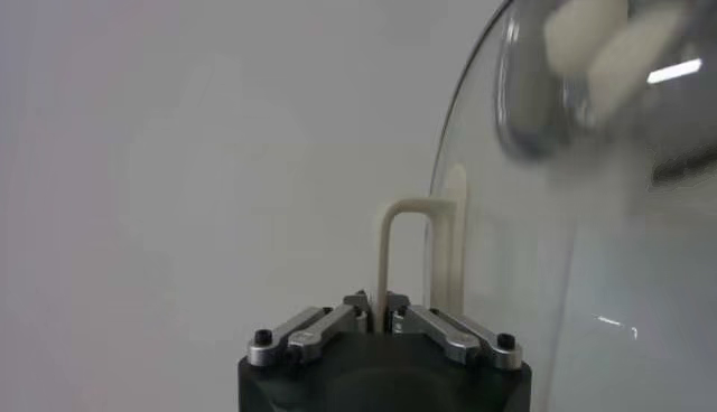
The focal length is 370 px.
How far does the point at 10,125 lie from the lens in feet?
1.844

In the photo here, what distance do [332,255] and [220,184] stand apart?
0.201m

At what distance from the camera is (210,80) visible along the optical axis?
551 mm

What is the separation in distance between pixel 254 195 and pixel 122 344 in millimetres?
315

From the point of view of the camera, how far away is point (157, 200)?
1.840 feet

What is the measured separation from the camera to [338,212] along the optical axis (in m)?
0.556

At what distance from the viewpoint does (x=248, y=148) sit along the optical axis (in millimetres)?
554

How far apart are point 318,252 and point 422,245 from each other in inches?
6.21

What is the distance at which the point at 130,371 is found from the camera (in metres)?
0.572

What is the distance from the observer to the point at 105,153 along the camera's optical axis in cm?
56.0

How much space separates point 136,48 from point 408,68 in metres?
0.412

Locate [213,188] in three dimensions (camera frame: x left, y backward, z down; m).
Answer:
(0.223, -0.558, -0.029)

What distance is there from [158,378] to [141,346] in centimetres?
5.7

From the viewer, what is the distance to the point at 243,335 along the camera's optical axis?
56.6cm

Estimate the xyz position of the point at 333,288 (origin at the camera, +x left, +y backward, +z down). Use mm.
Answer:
(41, -561, 123)

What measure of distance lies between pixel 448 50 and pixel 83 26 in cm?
55.2

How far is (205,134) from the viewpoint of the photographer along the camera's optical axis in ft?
1.820

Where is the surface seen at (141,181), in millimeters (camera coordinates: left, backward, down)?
(334, -560, -39)
